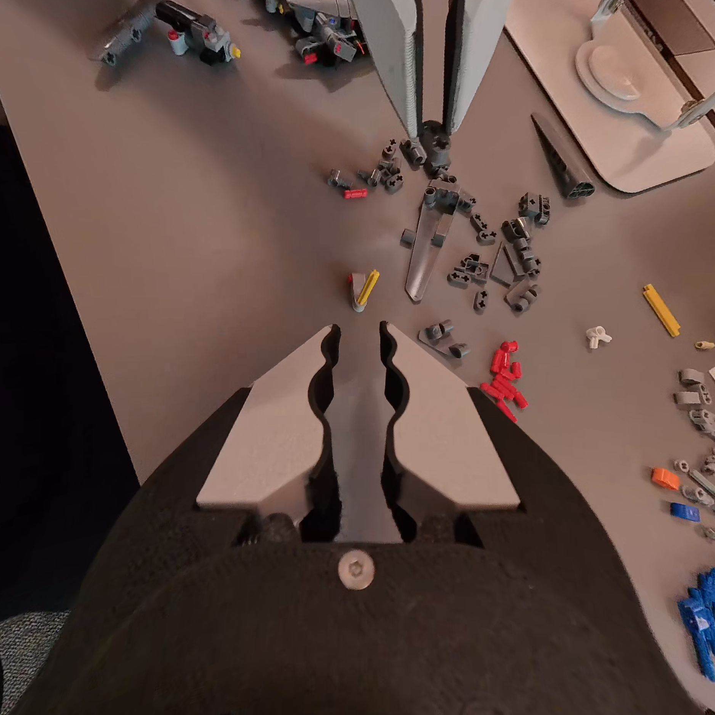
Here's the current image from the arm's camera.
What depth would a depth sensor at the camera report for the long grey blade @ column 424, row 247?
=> 20.5cm or so.
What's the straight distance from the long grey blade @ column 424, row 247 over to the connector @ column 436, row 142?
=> Roughly 10.6cm in a straight line.
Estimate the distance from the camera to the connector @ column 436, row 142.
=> Roughly 10.0cm.
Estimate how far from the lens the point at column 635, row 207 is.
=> It's about 26.1cm away.
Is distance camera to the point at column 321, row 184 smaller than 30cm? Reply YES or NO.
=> YES
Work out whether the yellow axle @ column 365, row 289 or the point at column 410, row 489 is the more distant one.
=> That would be the yellow axle @ column 365, row 289.
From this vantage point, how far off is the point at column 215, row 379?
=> It's about 16.1cm away.
